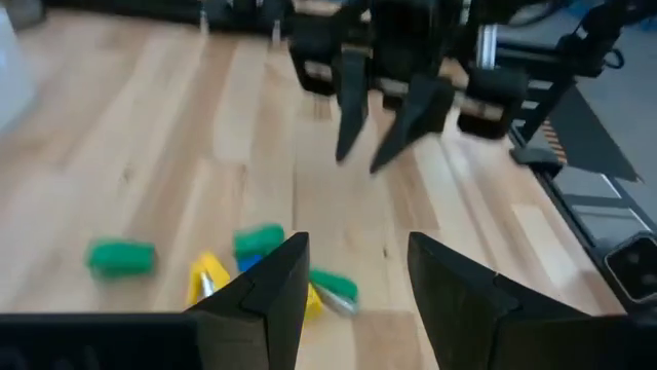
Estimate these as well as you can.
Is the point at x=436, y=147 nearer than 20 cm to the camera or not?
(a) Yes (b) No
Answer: b
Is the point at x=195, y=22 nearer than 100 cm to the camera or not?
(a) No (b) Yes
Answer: b
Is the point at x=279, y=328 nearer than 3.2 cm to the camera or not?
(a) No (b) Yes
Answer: a
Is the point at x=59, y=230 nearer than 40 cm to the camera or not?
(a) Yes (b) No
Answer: a
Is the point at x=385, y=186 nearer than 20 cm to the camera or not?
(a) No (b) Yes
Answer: a
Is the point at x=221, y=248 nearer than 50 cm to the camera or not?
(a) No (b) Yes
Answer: b
